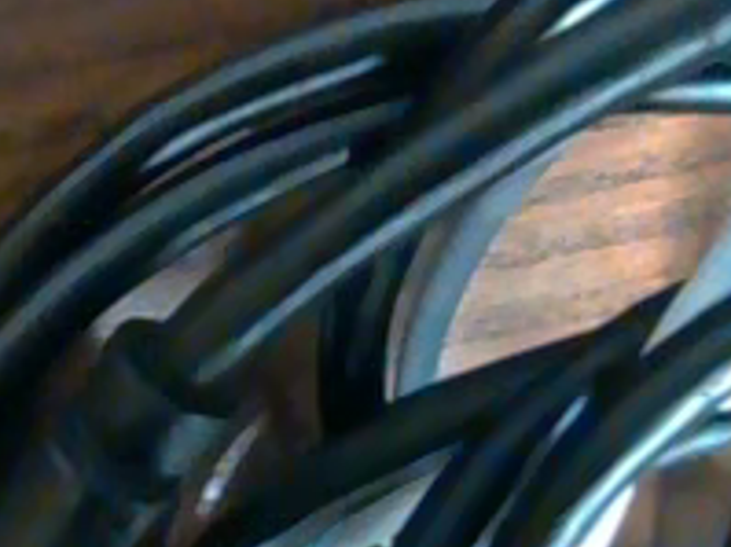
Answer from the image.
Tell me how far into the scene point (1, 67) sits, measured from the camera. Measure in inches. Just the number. 2.9
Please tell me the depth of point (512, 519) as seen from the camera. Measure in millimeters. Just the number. 79
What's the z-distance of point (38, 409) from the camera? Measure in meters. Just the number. 0.078
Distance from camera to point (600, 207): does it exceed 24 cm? no
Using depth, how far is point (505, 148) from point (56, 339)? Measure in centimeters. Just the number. 3.0
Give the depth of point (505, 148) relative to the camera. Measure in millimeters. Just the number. 75
